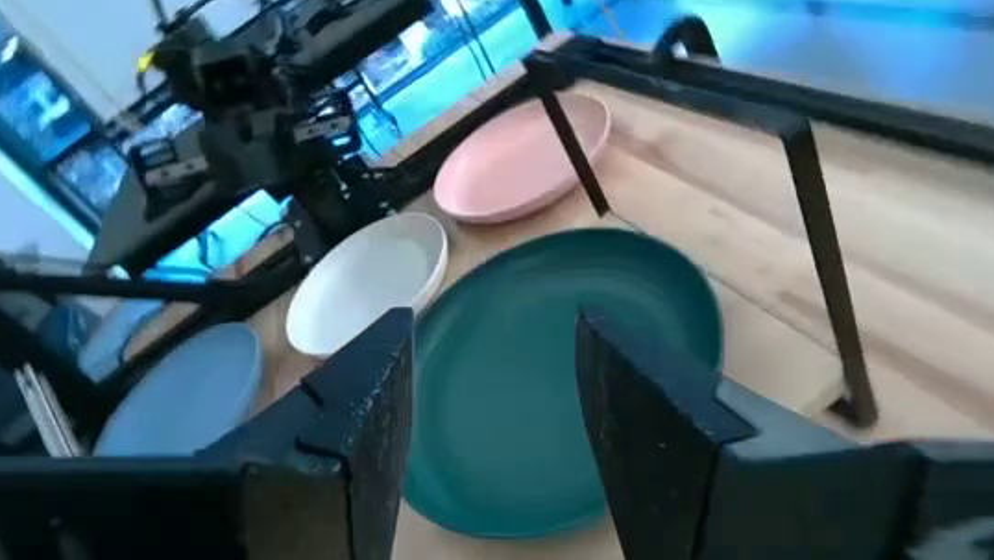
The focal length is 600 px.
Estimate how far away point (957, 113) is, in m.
0.389
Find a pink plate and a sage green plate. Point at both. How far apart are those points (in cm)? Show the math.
Pink plate: pixel (507, 172), depth ≈ 64.7 cm
Sage green plate: pixel (503, 477), depth ≈ 31.0 cm
Offset across the image ≈ 19.4 cm
Depth offset = 64.7 - 31.0 = 33.7 cm
Distance = sqrt(offset across the image^2 + depth offset^2) = sqrt(19.4^2 + 33.7^2) = 38.9 cm
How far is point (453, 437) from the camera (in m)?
0.346
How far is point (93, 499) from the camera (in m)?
0.036
